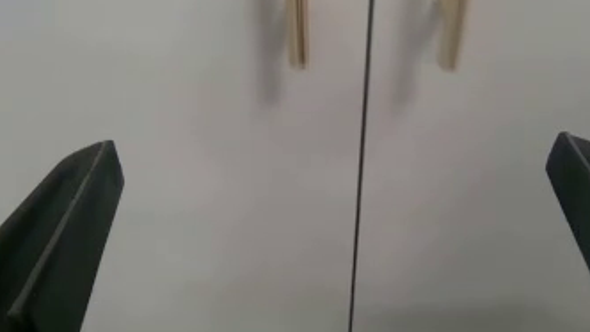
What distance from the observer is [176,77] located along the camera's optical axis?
0.35 m

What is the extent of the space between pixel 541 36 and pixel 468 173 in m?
0.11

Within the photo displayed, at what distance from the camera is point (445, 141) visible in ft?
1.23

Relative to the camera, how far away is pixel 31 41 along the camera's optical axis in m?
0.33

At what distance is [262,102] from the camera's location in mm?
357

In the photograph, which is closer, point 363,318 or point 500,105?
point 500,105

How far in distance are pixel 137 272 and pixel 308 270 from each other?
14.1 cm

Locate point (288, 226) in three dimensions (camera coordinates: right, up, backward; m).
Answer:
(-0.005, -0.045, -0.435)

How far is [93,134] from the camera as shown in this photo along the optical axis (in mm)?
375

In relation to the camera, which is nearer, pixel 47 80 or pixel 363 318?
pixel 47 80

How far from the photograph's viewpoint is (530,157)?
0.38 m

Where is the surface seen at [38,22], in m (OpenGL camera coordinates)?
(-0.142, 0.079, -0.321)

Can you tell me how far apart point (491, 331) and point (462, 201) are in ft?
0.62

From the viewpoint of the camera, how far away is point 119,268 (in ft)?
1.55

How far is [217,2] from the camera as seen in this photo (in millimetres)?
312

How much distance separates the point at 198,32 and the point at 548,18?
0.19 metres

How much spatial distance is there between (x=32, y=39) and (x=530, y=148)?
0.31 m

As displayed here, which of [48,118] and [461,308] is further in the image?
[461,308]

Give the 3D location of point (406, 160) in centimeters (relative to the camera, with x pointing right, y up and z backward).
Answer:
(7.4, 0.3, -38.7)

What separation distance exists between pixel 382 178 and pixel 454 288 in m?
0.15

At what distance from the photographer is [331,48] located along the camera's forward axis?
33.1 cm
